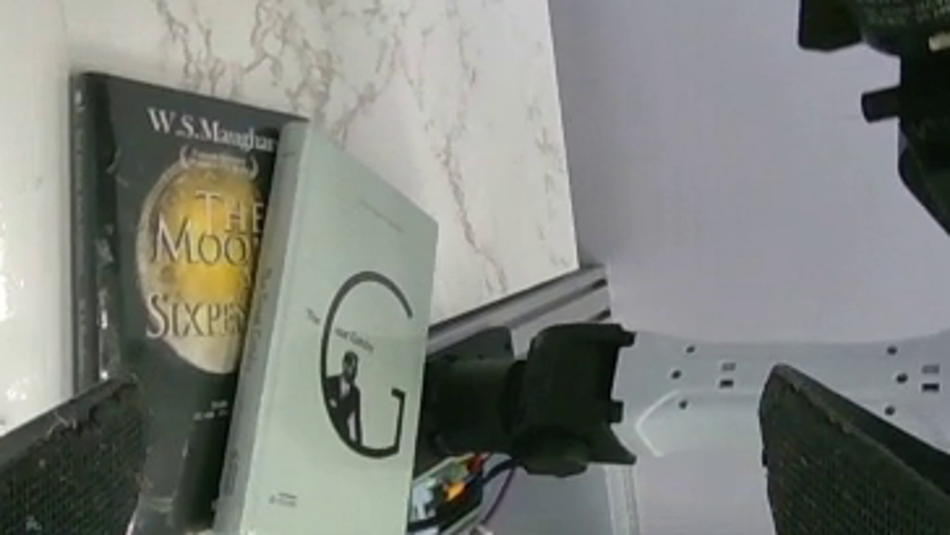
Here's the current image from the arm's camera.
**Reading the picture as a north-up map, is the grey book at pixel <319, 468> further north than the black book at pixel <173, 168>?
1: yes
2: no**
2

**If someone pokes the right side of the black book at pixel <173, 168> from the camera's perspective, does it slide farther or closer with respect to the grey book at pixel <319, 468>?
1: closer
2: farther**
2

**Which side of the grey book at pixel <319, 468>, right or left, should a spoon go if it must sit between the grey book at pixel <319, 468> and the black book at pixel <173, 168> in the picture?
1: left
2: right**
1

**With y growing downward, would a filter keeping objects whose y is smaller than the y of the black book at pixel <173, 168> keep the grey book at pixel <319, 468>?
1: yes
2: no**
2

